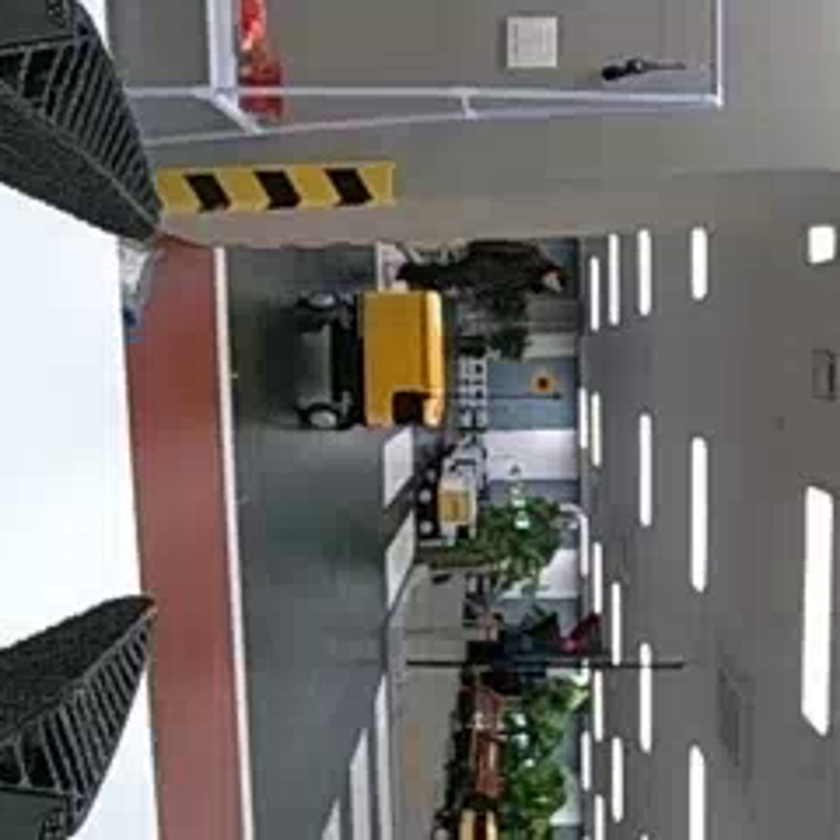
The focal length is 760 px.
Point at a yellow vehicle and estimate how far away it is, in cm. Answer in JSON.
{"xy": [376, 334], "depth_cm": 403.0}
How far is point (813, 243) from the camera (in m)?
3.823
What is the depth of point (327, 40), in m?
1.935
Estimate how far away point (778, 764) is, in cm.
449.8
